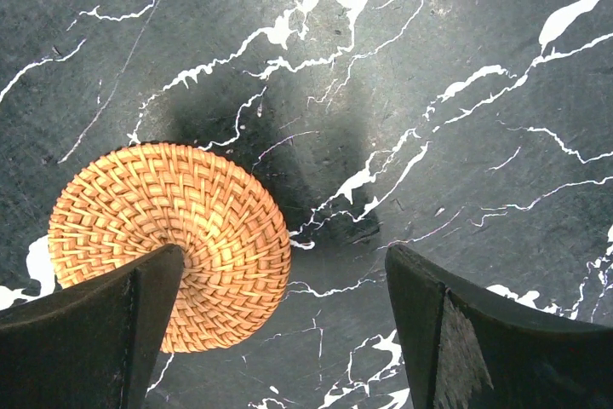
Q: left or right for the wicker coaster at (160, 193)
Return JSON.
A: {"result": "left"}
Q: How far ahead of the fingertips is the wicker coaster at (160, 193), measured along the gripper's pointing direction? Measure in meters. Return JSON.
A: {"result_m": 0.014}
